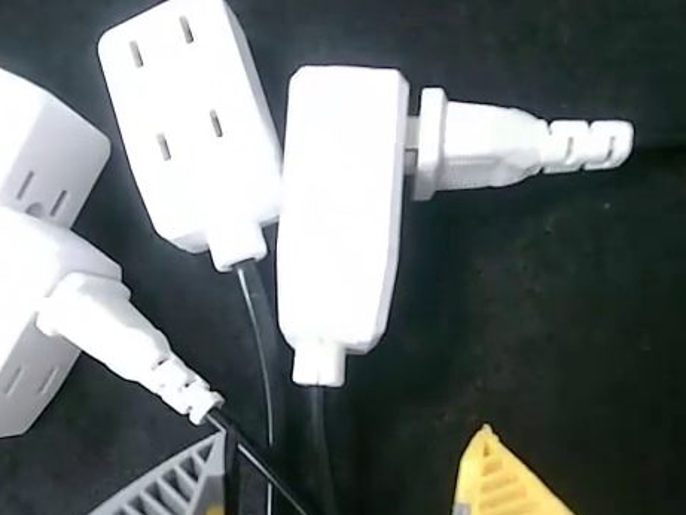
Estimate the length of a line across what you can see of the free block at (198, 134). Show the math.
Real size ≈ 3.1 cm
Edges: (127, 157), (269, 112)
Apparent size = √((269 − 127)² + (157 − 112)²) = 149 px
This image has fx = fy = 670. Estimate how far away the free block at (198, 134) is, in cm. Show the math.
Depth = focal length × real size / apparent size = 670 × 3.1 / 149 = 13.9 cm
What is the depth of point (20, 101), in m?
0.144
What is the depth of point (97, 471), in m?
0.157
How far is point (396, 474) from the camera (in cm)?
13.7
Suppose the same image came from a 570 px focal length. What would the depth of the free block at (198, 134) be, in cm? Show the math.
Depth = focal length × real size / apparent size = 570 × 3.1 / 149 = 11.9 cm
